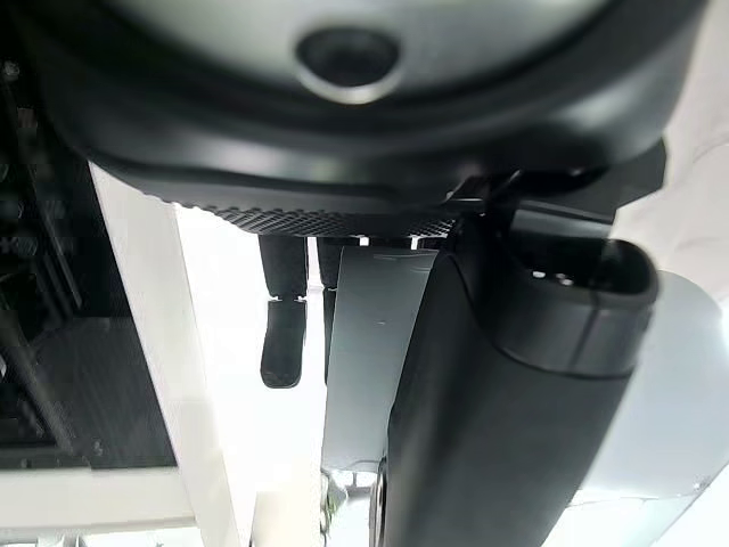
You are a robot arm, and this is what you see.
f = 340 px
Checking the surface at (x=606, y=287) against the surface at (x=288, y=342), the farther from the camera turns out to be the surface at (x=288, y=342).
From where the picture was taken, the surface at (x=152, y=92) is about 4.5cm away.
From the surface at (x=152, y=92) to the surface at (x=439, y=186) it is 4.2cm.
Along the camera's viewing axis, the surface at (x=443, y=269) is 6.8cm out.
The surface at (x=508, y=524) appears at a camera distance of 7.0cm.
